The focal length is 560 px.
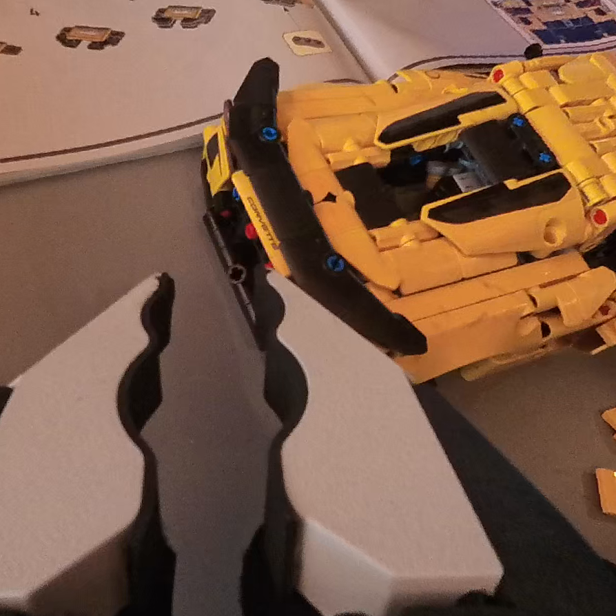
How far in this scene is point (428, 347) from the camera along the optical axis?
0.169 m

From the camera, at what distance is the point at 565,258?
0.205 metres

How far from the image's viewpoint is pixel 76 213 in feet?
0.648

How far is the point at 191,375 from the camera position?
18.4 centimetres

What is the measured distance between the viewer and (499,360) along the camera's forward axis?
0.213 m

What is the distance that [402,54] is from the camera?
288 millimetres

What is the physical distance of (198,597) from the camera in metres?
0.152

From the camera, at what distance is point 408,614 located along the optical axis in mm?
64

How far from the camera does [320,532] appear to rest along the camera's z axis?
0.229ft
